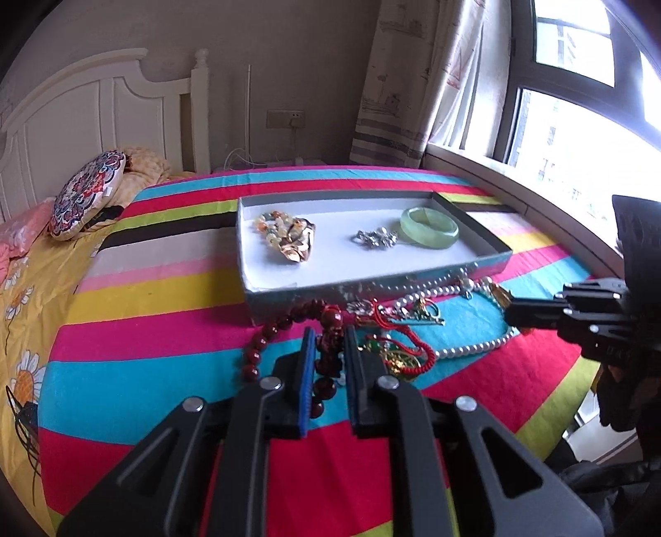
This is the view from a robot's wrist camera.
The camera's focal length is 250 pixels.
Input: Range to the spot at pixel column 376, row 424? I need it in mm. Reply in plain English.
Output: The z-distance from the camera to the spot at pixel column 376, row 424 is 64 millimeters.
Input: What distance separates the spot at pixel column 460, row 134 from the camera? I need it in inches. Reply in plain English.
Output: The z-distance from the camera to the spot at pixel column 460, row 134 is 29.3 inches.
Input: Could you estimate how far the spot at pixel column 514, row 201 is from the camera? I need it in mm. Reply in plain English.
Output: In this image, the depth of the spot at pixel column 514, row 201 is roughly 487 millimeters.
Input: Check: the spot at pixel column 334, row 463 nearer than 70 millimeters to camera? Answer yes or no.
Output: No.
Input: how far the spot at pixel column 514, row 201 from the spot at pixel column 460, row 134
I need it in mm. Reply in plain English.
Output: The distance of the spot at pixel column 514, row 201 from the spot at pixel column 460, row 134 is about 419 millimeters.
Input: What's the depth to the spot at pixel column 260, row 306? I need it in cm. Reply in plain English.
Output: The spot at pixel column 260, row 306 is at a depth of 16.3 centimeters.
